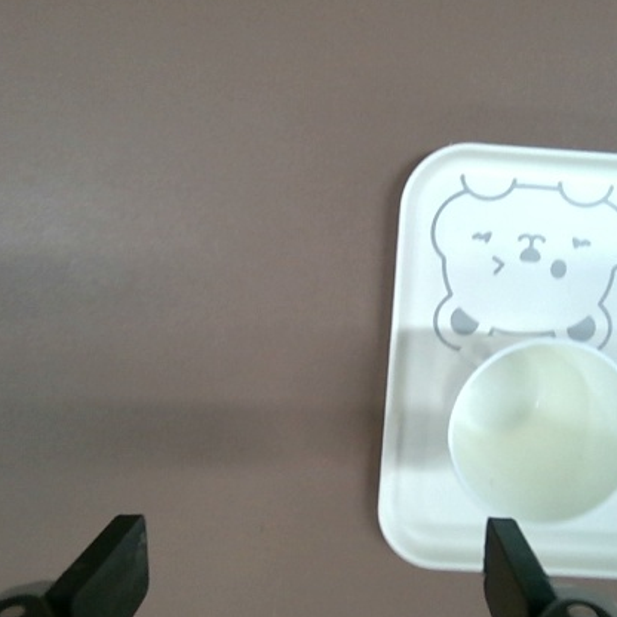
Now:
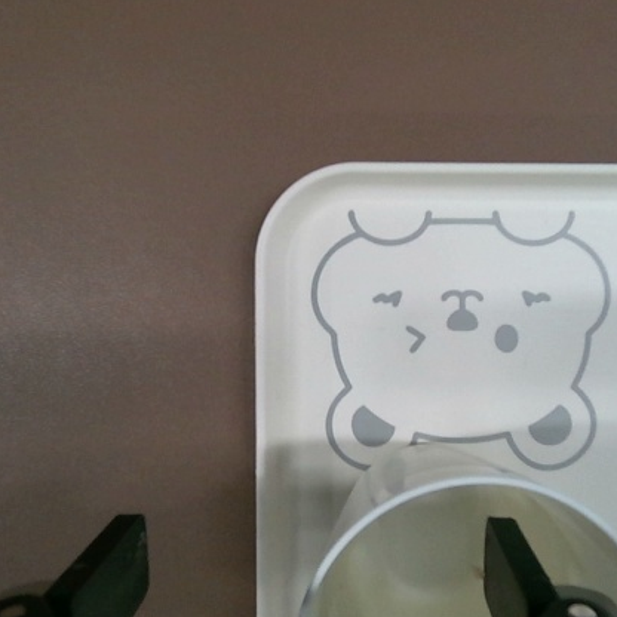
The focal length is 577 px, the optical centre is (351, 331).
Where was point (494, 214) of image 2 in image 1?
[559, 183]
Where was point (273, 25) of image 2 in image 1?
[417, 36]
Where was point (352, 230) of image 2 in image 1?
[461, 188]
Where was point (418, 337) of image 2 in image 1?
[500, 264]
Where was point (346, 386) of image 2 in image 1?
[449, 293]
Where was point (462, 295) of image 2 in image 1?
[531, 238]
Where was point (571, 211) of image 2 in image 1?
[612, 185]
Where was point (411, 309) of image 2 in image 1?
[497, 245]
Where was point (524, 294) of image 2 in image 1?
[573, 240]
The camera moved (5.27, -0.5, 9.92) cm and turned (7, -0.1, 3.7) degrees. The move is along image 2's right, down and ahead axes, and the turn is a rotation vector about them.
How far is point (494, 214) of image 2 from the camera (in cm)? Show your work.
In image 1: (559, 183)
Lens distortion: small
With the camera's turn undone = (559, 183) rotated by (-7, 0.1, -3.7) degrees = (547, 243)
Disparity in x = 547 - 494 = 53 px
Pixels from centre = 547 - 351 = 196 px
Depth = (focal length * move right - pixels from centre * move ahead) / disparity = (577 * 5.27 - 196 * 9.92) / 53 = (3040.79 - 1944.32) / 53 = 1096.47 / 53 = 20.7 cm
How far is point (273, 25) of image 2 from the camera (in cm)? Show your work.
In image 1: (417, 36)
Lens distortion: small
With the camera's turn undone = (417, 36) rotated by (-7, 0.1, -3.7) degrees = (399, 117)
Disparity in x = 399 - 273 = 126 px
Pixels from centre = 399 - 351 = 48 px
Depth = (focal length * move right - pixels from centre * move ahead) / disparity = (577 * 5.27 - 48 * 9.92) / 126 = (3040.79 - 476.16) / 126 = 2564.63 / 126 = 20.4 cm
